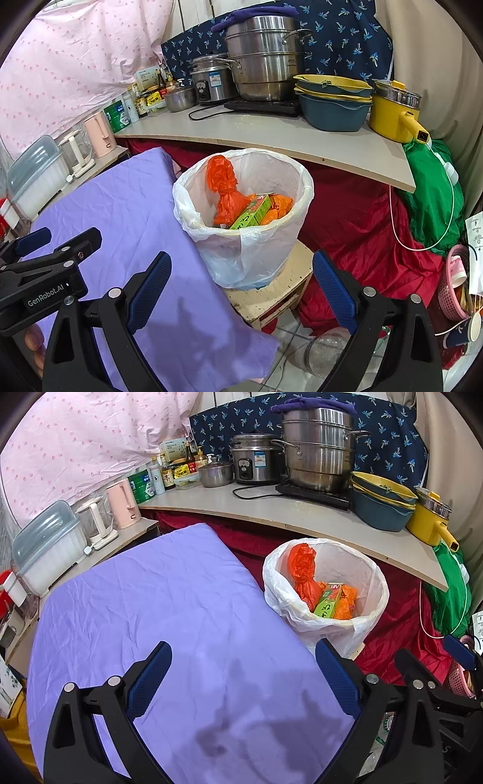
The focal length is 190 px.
**In this image, is the green carton at pixel (328, 600) over 160 mm away from the camera? (yes/no)**
yes

**Q: distance between the curved counter at pixel (272, 512) and the purple-covered table at pixel (157, 609)? Answer in a sentence.**
Measured point to point, the curved counter at pixel (272, 512) and the purple-covered table at pixel (157, 609) are 412 mm apart.

**What is the range offset of the curved counter at pixel (272, 512) behind the white bag at pixel (367, 570)? Answer in a sentence.**
Depth-wise, the curved counter at pixel (272, 512) exceeds the white bag at pixel (367, 570) by 166 mm.

**Does the camera see the purple-covered table at pixel (157, 609) from a shorter distance than the spot at pixel (235, 431)? (yes/no)**
yes

**depth check: the spot at pixel (359, 450) vs the orange plastic bag at pixel (302, 570), which is farther
Answer in a sentence.**
Out of the spot at pixel (359, 450) and the orange plastic bag at pixel (302, 570), the one further from the camera is the spot at pixel (359, 450).

**Depth estimate for the spot at pixel (135, 519), please. Answer in a sentence.**
The picture puts the spot at pixel (135, 519) at a depth of 794 mm.

**Could you estimate how far the spot at pixel (283, 685) is from the camera? Answer in a sentence.**
The estimated depth of the spot at pixel (283, 685) from the camera is 222 mm.

**Tell me the distance from the viewpoint to the spot at pixel (377, 602). Answer in a sentence.**
From the lens, the spot at pixel (377, 602) is about 285 mm away.

